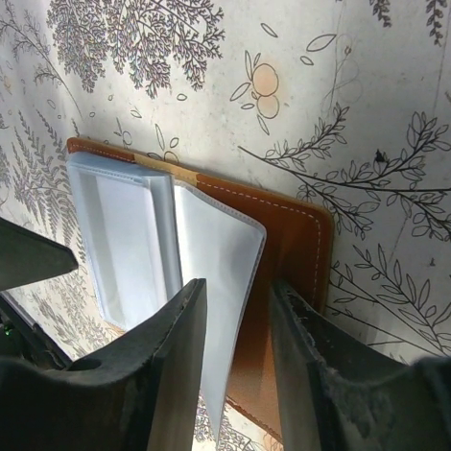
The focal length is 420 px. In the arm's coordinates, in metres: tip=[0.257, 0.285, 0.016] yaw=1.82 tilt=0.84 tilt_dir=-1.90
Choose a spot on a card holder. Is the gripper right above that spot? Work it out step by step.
Card holder: pixel (296, 221)
Going straight down, the gripper lands at: (249, 279)
Offset right in the image ≈ 0.016 m
Offset up in the image ≈ 0.026 m
Image right, in the arm's axes = (cos(yaw), sin(yaw)) = (cos(1.82), sin(1.82)) = (-0.247, 0.969)
Image up, in the arm's axes = (-sin(yaw), cos(yaw)) = (-0.969, -0.247)
Move = offset right · image right + offset up · image up = 0.016 · (-0.247, 0.969) + 0.026 · (-0.969, -0.247) = (-0.029, 0.009) m
New position = tip + move = (0.257, 0.285) + (-0.029, 0.009) = (0.228, 0.294) m
Distance to move = √((-0.029)² + 0.009²) = 0.030 m
Lined up (within 0.02 m)? 0.030 ≥ 0.02, so no
